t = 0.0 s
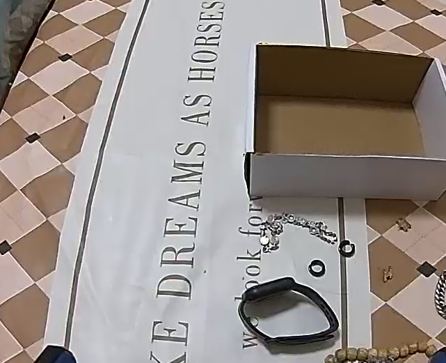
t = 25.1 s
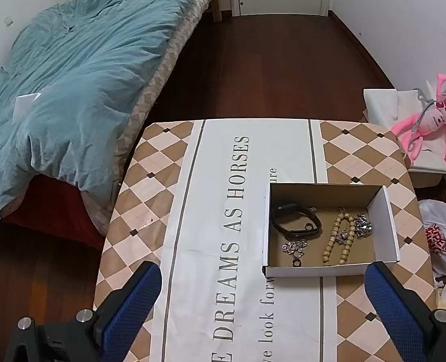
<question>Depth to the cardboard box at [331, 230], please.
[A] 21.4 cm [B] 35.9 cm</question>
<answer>B</answer>
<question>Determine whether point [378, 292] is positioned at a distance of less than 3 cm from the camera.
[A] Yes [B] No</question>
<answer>B</answer>
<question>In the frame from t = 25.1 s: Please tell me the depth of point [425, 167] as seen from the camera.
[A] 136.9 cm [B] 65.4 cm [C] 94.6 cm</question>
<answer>B</answer>
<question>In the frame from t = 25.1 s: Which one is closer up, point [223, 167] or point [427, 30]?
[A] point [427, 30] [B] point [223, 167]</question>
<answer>B</answer>
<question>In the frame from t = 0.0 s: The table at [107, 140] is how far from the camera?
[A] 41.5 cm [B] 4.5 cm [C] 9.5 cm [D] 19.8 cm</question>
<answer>A</answer>
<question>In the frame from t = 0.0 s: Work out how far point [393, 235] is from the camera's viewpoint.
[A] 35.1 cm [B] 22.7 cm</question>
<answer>A</answer>
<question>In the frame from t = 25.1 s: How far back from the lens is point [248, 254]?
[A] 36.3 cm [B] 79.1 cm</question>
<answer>A</answer>
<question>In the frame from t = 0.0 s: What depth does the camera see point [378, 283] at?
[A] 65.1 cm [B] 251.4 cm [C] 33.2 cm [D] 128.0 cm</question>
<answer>C</answer>
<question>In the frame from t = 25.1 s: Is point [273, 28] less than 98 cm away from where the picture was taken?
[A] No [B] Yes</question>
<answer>A</answer>
